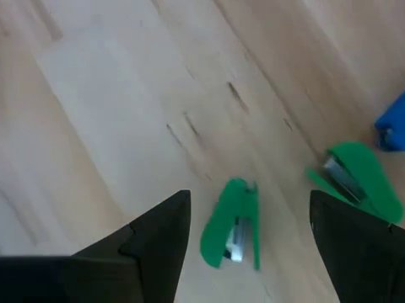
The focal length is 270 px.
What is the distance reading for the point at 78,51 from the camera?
0.15 meters

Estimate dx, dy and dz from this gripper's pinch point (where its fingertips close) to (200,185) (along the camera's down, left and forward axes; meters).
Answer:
(-0.003, 0.021, 0.029)

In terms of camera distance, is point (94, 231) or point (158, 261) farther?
point (94, 231)

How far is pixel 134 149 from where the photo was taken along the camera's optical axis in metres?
0.14

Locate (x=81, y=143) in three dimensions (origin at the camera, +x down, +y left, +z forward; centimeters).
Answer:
(-0.4, 6.4, 15.0)

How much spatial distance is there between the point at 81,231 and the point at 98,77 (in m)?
0.08

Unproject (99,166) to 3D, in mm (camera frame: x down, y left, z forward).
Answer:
(8, 53, 148)

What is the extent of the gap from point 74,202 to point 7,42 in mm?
96

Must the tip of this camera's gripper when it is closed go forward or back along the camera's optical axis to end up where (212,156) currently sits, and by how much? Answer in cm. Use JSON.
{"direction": "forward", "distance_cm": 2.7}

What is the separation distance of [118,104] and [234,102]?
0.198 feet

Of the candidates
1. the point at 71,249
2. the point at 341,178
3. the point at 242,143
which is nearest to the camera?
the point at 341,178

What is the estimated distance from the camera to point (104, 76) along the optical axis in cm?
14.7

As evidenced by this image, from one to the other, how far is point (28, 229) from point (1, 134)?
0.180 feet

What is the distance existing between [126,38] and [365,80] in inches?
4.67

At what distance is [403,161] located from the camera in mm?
116

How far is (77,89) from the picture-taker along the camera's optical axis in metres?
0.15

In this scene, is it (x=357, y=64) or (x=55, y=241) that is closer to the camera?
(x=357, y=64)

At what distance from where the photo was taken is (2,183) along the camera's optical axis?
0.529 feet

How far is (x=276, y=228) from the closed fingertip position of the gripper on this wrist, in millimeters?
31

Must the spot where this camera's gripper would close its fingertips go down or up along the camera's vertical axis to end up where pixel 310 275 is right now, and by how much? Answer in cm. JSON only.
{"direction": "down", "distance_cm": 3.9}

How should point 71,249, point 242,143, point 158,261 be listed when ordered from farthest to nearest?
point 71,249, point 242,143, point 158,261

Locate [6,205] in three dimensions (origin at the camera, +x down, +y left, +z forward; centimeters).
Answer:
(3.0, 10.9, 16.1)

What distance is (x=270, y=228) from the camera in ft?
0.42

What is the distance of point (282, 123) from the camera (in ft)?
0.42

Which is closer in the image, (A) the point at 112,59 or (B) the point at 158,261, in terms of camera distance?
(B) the point at 158,261

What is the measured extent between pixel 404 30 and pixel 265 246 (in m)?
0.12

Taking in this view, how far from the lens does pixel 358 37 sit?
12.0 centimetres
